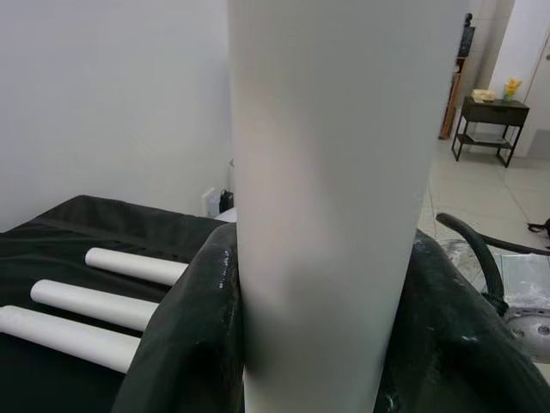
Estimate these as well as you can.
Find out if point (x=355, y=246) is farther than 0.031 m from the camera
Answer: Yes
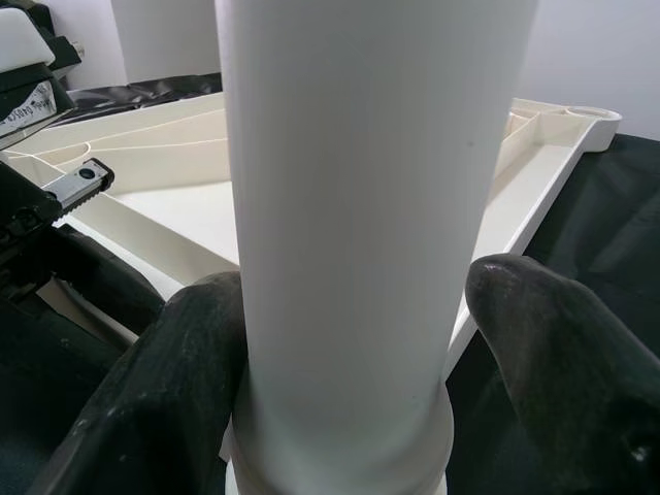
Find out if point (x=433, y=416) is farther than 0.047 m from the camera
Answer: Yes
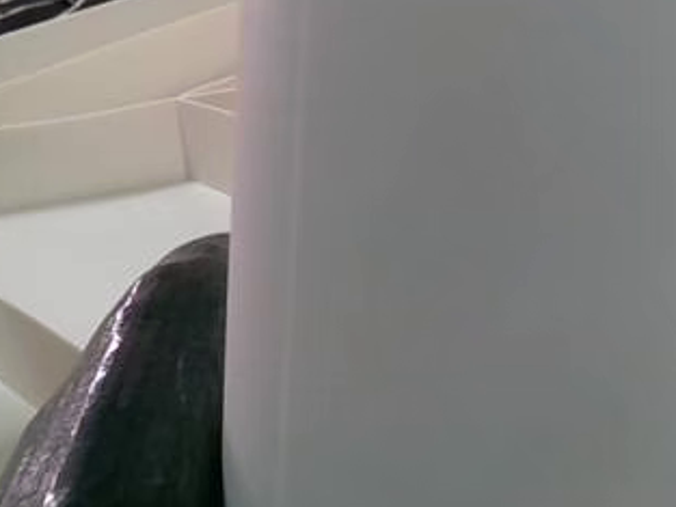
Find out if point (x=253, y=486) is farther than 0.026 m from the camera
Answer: Yes
